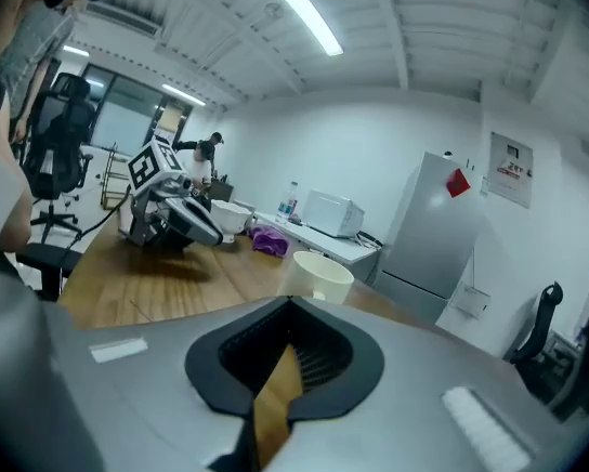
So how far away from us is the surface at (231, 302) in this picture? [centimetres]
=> Roughly 20.9 cm from the viewpoint.
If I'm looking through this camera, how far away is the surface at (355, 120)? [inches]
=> 66.4 in, roughly.
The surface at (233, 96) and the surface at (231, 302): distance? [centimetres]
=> Somewhere around 414.8 cm.
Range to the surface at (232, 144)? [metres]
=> 3.003 m.
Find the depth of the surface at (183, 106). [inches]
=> The depth is 107.5 in.
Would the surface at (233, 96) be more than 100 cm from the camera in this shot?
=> yes
